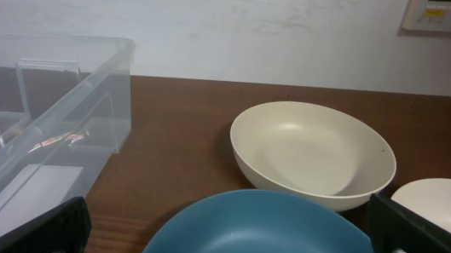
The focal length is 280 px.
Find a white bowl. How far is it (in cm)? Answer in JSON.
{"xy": [312, 154], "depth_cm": 40.1}
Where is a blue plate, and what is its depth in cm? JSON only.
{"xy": [251, 227], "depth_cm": 26.9}
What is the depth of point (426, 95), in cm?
61.1
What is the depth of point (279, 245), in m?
0.260
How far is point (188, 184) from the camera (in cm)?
34.0
